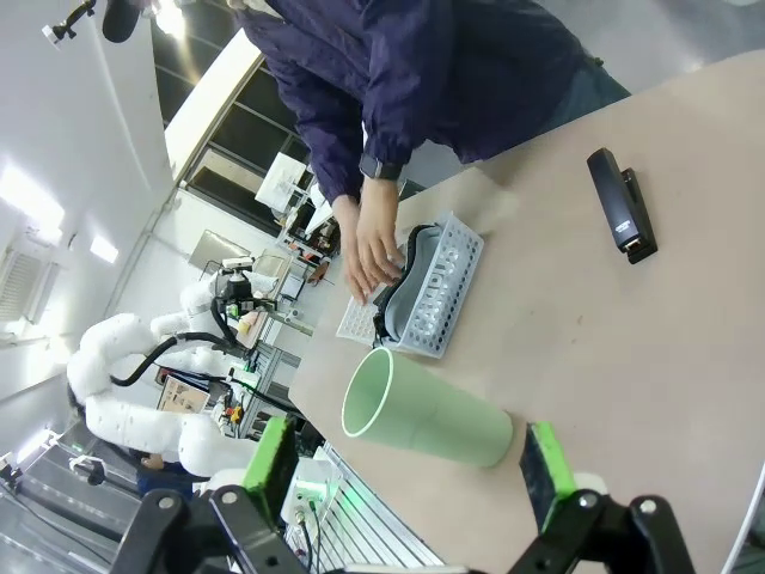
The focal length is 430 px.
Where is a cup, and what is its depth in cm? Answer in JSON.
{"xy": [426, 419], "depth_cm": 36.7}
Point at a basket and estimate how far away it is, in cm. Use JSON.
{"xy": [446, 293], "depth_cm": 61.0}
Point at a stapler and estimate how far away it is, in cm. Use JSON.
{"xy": [622, 203], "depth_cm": 35.4}
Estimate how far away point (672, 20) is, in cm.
138.6
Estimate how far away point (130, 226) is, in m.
4.494
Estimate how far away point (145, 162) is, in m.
3.856
